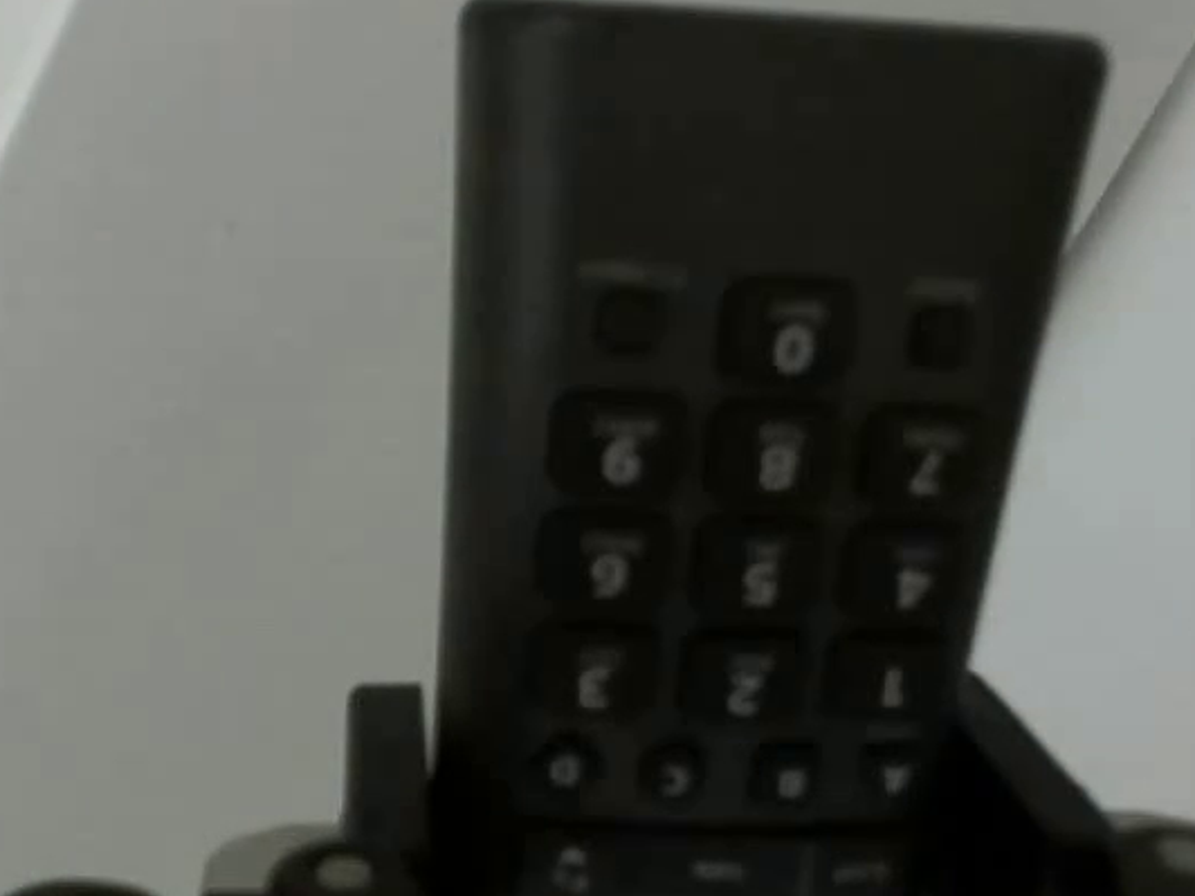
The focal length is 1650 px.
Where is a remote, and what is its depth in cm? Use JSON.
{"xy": [758, 189], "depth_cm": 12.2}
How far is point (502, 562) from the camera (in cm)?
13.2
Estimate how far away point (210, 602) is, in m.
0.237
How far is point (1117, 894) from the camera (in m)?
0.120
